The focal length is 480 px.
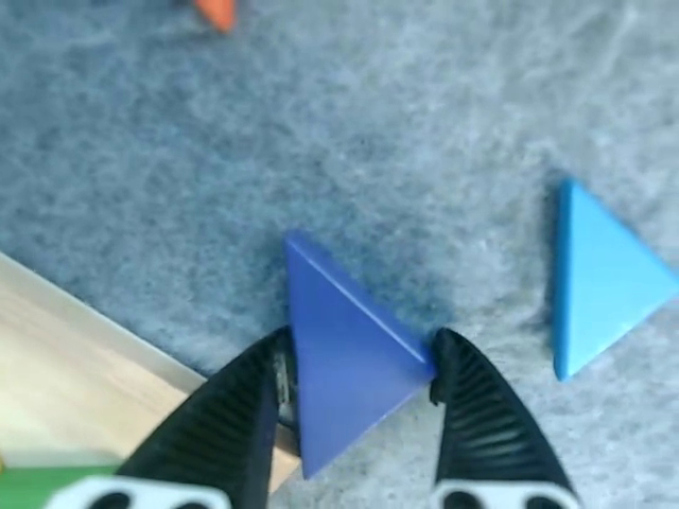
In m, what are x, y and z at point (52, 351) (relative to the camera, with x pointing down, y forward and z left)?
(0.024, 0.119, 0.074)

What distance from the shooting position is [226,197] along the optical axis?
108mm

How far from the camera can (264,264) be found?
0.372 ft

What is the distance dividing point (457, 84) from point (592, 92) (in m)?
0.03

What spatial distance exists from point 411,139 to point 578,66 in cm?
3.7

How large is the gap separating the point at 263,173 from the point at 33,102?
0.05 meters

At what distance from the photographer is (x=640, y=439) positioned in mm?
128

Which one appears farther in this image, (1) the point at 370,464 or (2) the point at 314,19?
(1) the point at 370,464

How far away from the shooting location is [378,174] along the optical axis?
0.11m

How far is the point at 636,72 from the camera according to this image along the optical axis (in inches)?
3.89

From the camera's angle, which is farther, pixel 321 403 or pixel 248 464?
pixel 321 403

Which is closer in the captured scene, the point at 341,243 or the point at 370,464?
the point at 341,243

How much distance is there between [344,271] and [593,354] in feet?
0.20

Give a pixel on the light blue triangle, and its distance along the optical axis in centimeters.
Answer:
(599, 276), 10.4 centimeters

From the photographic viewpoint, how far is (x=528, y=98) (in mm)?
100

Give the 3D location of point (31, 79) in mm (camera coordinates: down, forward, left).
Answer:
(-37, 100, 67)

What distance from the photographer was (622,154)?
104 mm

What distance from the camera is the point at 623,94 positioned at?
10.0 centimetres
